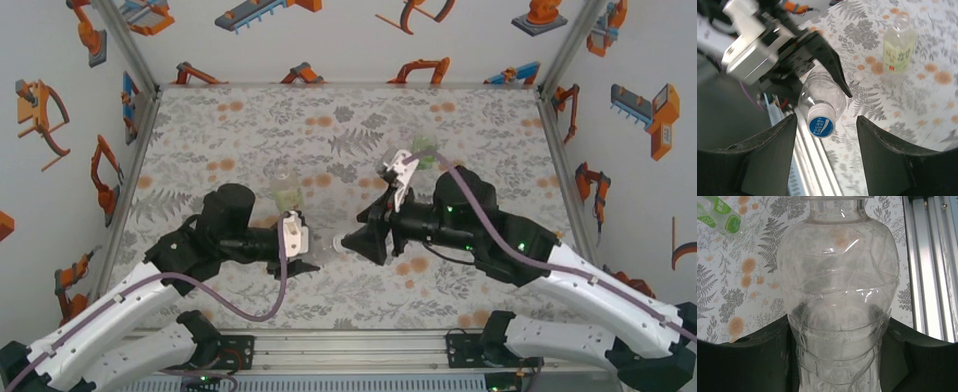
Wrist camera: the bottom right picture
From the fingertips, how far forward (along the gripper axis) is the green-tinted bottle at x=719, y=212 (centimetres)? approximately 28.8 centimetres
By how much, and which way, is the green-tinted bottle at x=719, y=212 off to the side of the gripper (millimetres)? left by 269 millimetres
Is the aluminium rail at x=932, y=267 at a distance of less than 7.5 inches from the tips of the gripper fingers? no
